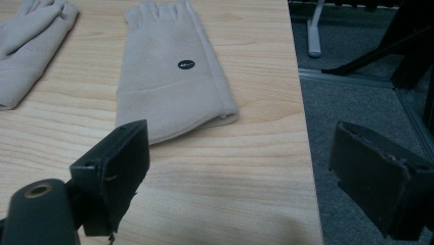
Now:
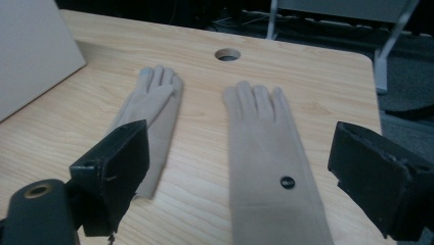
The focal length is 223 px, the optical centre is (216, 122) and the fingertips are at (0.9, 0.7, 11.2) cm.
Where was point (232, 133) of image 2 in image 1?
[129, 38]
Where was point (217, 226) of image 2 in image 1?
[101, 118]
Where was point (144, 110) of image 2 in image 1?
[19, 29]
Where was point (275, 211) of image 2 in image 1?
[170, 89]
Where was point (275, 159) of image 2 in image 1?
[175, 49]
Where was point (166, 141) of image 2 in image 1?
[45, 54]
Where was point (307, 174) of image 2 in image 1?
[211, 58]
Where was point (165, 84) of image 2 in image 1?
[50, 5]
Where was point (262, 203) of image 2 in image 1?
[155, 85]
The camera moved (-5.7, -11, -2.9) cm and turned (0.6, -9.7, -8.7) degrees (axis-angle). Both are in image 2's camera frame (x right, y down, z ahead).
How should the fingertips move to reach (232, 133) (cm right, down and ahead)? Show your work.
In image 1: (129, 38)
Lens distortion: small
Corrected for the turn = (129, 38) rotated by (-0.6, 9.7, 8.7) degrees = (183, 35)
Shift in y = 35 - 133 = -98 px
Pixels from centre = 35 - 122 = -87 px
Depth = (focal length × move down - pixels from centre × move ahead) / shift = (223 × (-11) - (-87) × (-2.9)) / (-98) = (-2453 - 252.3) / (-98) = -2705.3 / (-98) = 27.6 cm
Right of the camera = (x - centre x) × depth / focal length = (232 - 216) × 27.6 / 223 = 2.0 cm
Down from the camera = (y - centre y) × depth / focal length = (133 - 122) × 27.6 / 223 = 1.4 cm
Offset = (right, down, depth) - fingertips = (2.0, 1.4, 27.6) - (0.9, 0.7, 11.2) = (1.1, 0.7, 16.4) cm
Would the fingertips close on that exact spot? no
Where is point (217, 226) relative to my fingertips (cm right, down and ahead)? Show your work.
In image 1: (101, 118)
Lens distortion: small
Corrected for the turn = (101, 118) rotated by (-0.6, 9.7, 8.7) degrees = (147, 107)
Shift in y = 107 - 226 = -119 px
Pixels from centre = 107 - 122 = -15 px
Depth = (focal length × move down - pixels from centre × move ahead) / shift = (223 × (-11) - (-15) × (-2.9)) / (-119) = (-2453 - 43.5) / (-119) = -2496.5 / (-119) = 21.0 cm
Right of the camera = (x - centre x) × depth / focal length = (217 - 216) × 21.0 / 223 = 0.1 cm
Down from the camera = (y - centre y) × depth / focal length = (226 - 122) × 21.0 / 223 = 9.8 cm
Offset = (right, down, depth) - fingertips = (0.1, 9.8, 21.0) - (0.9, 0.7, 11.2) = (-0.8, 9.1, 9.8) cm
Would the fingertips close on that exact spot? no
